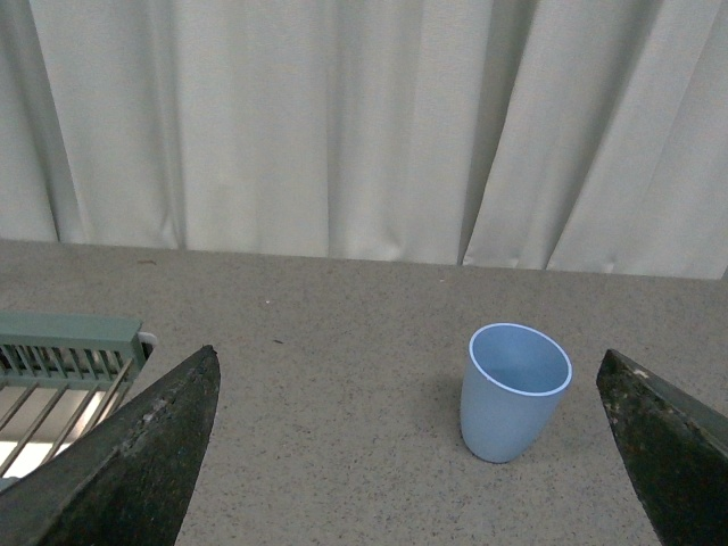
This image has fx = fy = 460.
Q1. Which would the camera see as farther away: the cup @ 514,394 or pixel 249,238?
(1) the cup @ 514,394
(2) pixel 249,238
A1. (2) pixel 249,238

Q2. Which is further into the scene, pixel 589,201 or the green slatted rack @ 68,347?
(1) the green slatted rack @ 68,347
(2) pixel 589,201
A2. (2) pixel 589,201

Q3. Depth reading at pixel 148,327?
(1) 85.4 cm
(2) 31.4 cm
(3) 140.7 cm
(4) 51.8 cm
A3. (4) 51.8 cm

